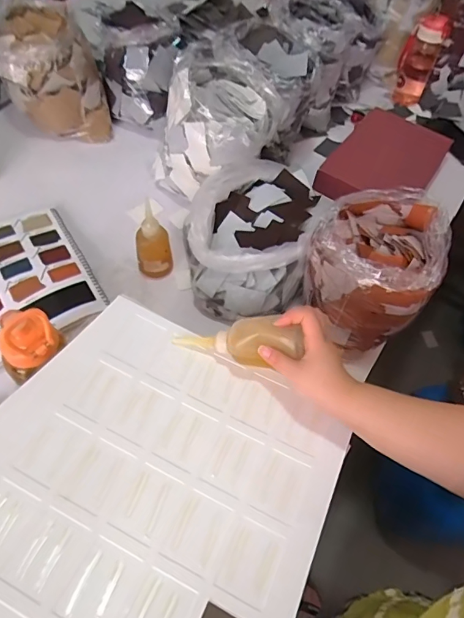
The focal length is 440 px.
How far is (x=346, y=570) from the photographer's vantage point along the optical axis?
3.862 ft

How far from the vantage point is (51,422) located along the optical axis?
1.626ft

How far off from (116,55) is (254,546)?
3.224 feet

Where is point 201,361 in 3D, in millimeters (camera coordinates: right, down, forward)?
(-40, 69, 575)

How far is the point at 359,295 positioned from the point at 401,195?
185 mm

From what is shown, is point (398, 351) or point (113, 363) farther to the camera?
point (398, 351)

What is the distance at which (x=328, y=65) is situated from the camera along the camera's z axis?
966 mm

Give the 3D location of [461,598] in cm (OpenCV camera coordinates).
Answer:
(13.2, 16.7, 25.3)

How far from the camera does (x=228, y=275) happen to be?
74.6 cm

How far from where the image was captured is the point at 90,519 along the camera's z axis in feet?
1.444

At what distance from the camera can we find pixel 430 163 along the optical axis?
3.649 feet

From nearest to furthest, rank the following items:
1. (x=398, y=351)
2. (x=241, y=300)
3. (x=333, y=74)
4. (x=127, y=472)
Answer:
(x=127, y=472)
(x=241, y=300)
(x=333, y=74)
(x=398, y=351)

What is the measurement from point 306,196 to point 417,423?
50.4cm

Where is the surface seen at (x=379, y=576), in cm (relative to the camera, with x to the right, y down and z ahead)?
(39.4, 71.4, 117.2)

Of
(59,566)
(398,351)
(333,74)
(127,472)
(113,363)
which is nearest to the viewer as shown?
(59,566)

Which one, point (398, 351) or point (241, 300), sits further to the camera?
point (398, 351)

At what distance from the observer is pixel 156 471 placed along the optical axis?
481mm

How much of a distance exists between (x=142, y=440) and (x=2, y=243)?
531 millimetres

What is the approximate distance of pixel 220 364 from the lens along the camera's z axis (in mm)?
576

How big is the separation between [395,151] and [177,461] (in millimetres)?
965

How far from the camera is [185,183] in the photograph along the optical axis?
88.1cm

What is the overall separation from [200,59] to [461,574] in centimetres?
136.1

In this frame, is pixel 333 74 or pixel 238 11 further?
pixel 238 11
